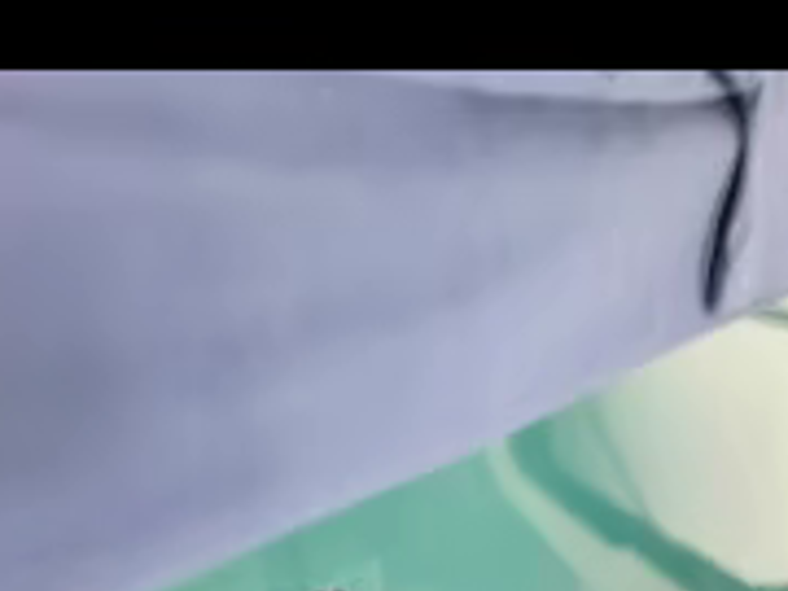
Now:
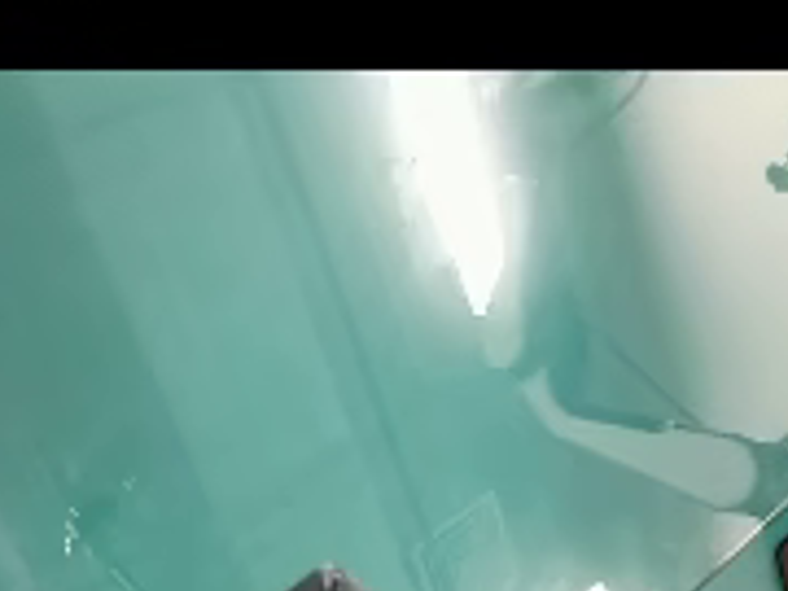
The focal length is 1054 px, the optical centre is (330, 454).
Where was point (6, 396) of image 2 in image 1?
out of view
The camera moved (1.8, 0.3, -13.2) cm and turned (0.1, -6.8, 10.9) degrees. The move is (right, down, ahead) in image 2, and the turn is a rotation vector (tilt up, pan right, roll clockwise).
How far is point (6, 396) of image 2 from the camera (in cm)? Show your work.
In image 1: out of view, so can't triangulate
Depth ~ 33.9 cm
